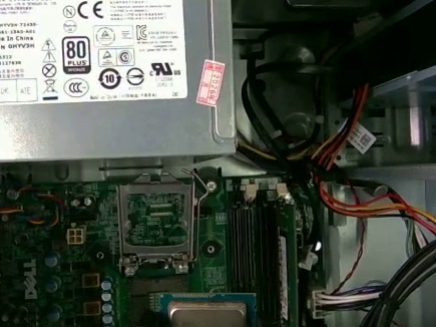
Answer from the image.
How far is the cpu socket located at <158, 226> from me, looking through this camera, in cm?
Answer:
It's roughly 26.5 cm from the lens.
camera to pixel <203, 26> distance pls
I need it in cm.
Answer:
13.2 cm from the camera.
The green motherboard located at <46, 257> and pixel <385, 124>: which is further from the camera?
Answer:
Pixel <385, 124> is the farther one.
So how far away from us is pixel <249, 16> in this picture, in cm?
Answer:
Close to 24.8 cm.
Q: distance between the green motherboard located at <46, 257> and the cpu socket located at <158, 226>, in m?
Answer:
Estimated: 0.076 m.
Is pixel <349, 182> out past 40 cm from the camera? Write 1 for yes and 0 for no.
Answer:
0
